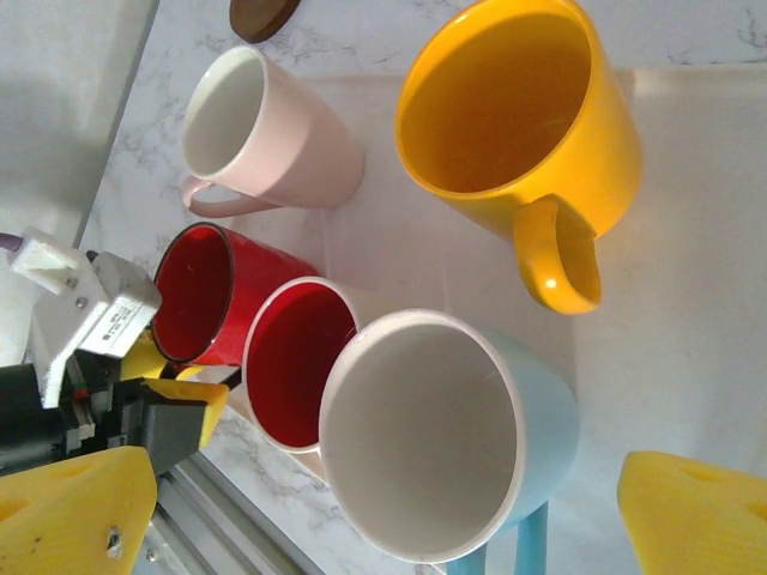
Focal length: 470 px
If the robot must leave behind whichever item appears nearer the top of the photo, which of the yellow cup located at (515, 131) or the red cup located at (217, 274) does it take?
Options: the yellow cup | the red cup
the red cup
In a list sorted by increasing x-coordinate, would an object exactly at the image centre come after or before the tray located at (664, 368)?
Options: after | before
before
If this photo were placed immediately to the right of another photo, would the red cup located at (217, 274) be closer to the join than to this photo's outer edge?
Options: no | yes
yes
If the red cup located at (217, 274) shifted slightly left in the frame, would the horizontal distance between the red cup located at (217, 274) and the yellow cup located at (515, 131) shrink?
Options: yes | no
no
If the photo were rotated a quarter turn counterclockwise, would the yellow cup located at (515, 131) end up nearer the top or bottom?
Options: bottom | top
top
Between the tray located at (664, 368) and the image centre, which has the larger pixel x-coordinate, the centre or the object?
Options: the object | the centre
the object
